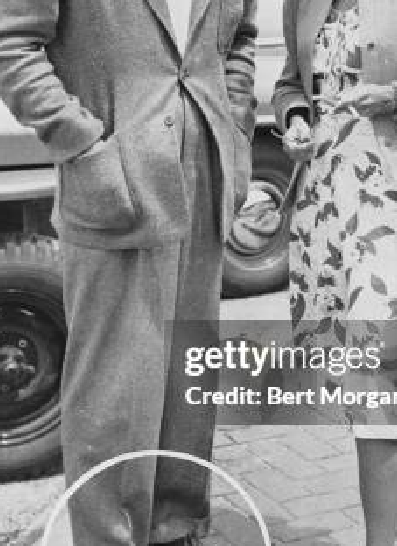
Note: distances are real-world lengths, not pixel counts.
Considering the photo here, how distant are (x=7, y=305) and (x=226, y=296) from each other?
5.17ft

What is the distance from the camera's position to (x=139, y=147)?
2.16 m

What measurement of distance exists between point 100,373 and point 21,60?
65 cm

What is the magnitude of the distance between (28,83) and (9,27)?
0.36ft

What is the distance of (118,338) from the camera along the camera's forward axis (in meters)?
2.31

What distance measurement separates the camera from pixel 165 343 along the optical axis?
93.4 inches

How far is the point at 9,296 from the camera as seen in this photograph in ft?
9.79

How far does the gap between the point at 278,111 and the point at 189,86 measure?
24 centimetres

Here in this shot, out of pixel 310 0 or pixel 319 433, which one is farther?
pixel 319 433

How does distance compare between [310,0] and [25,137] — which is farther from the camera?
[25,137]

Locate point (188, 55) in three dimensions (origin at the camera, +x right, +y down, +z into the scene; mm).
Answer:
(-20, -420, 2211)

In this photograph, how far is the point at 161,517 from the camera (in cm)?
253

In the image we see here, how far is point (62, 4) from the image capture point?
7.11 feet

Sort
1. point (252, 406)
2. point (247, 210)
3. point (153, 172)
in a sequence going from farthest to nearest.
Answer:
point (247, 210), point (252, 406), point (153, 172)

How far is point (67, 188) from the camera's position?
2.23 m

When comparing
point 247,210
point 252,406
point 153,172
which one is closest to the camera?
point 153,172

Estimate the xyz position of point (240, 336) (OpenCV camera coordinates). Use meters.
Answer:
(0.09, 0.14, 2.57)

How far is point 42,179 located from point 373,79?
1.03m

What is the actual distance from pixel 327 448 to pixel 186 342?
33.6 inches

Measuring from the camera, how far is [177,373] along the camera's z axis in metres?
2.44

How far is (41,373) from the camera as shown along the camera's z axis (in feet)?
10.0

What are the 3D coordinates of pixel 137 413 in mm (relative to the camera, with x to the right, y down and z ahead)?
(-123, 283, 2355)

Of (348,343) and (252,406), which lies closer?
(348,343)
